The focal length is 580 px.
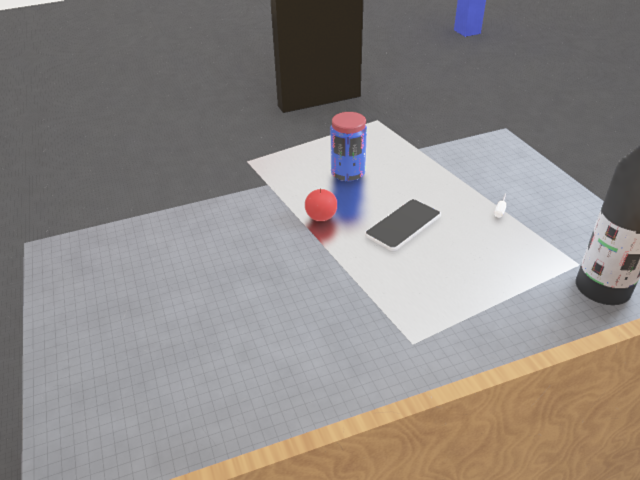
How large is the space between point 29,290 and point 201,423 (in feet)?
1.477

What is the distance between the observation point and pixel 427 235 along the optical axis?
1.134m

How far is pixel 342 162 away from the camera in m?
1.246

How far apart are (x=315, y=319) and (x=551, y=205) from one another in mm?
563

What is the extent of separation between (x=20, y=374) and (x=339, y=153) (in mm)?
1299

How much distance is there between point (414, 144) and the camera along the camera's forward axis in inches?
111.62

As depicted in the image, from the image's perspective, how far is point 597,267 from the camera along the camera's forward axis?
961 mm

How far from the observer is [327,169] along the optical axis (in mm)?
1320

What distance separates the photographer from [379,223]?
1.152m

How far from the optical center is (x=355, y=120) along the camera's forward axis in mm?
1216

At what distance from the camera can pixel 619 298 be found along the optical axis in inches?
38.52

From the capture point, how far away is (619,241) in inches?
35.88

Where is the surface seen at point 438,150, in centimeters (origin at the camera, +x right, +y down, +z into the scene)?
(27.5, -20.8, 137.2)

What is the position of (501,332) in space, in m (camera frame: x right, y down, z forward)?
(0.288, 0.147, 0.946)

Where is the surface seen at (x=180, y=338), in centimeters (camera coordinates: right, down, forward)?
(-22.8, 16.1, 94.4)

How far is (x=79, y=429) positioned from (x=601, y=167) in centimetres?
249.2

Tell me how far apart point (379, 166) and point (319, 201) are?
0.822ft
